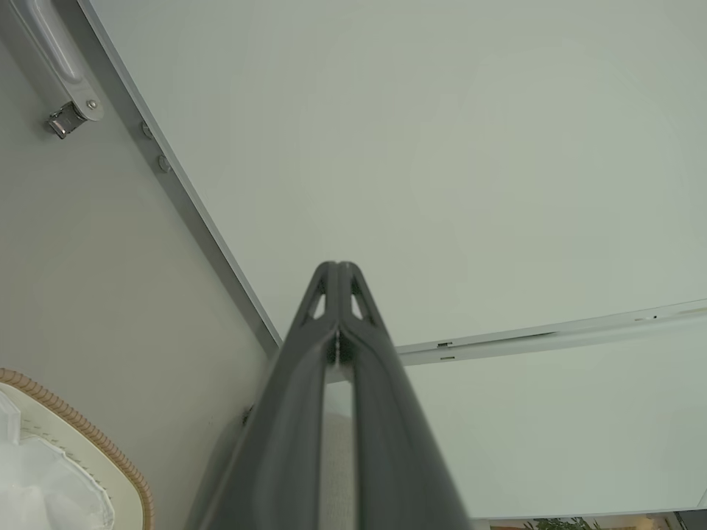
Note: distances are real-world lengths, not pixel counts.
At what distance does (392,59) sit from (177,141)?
419mm

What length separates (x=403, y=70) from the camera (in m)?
0.580

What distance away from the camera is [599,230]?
0.671 m

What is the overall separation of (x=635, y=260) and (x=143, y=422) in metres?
0.935

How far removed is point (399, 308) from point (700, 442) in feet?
2.862

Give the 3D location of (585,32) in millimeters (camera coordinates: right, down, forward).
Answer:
(328, -330, 523)

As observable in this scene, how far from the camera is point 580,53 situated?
538 millimetres

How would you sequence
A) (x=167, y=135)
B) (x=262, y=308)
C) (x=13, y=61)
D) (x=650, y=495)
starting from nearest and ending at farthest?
(x=13, y=61) → (x=167, y=135) → (x=262, y=308) → (x=650, y=495)

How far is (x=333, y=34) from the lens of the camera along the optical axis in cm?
57.2

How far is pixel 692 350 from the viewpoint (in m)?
0.771

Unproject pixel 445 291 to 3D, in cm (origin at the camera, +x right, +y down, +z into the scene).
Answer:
(19.7, 5.8, 79.0)

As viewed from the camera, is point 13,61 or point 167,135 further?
point 167,135

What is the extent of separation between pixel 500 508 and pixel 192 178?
1358mm

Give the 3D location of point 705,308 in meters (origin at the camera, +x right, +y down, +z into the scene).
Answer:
(0.696, 0.087, 0.721)

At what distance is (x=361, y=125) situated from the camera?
63.6cm

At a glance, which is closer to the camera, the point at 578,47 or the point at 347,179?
the point at 578,47

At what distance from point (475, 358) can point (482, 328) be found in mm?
80

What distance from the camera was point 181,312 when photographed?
0.726 m

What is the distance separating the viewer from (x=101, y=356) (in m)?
0.525

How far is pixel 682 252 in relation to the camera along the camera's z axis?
673mm

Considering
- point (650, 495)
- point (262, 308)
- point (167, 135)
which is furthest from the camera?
point (650, 495)

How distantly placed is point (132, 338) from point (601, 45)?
0.867 m

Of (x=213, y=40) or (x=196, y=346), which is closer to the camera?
(x=213, y=40)
